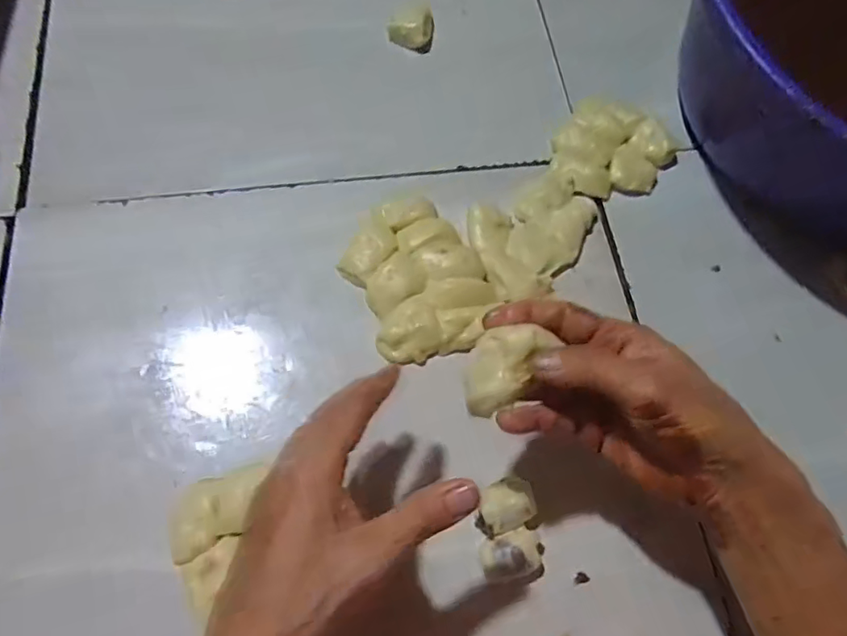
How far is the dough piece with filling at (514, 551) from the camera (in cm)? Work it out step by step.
Opposite edges: (478, 554), (542, 554)
True span ≈ 4.3 cm
Apparent span = 542 - 478 = 64 px
Focal length ≈ 560 px
Depth = focal length * true span / apparent span = 560 * 4.3 / 64 = 37.6 cm
